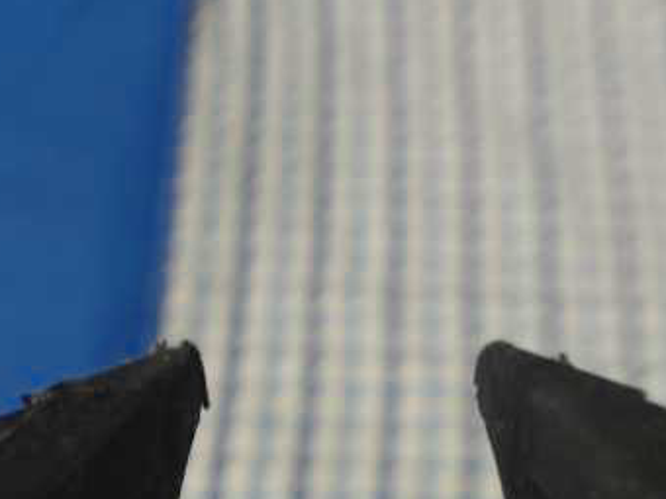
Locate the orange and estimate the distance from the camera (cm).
can't see any orange

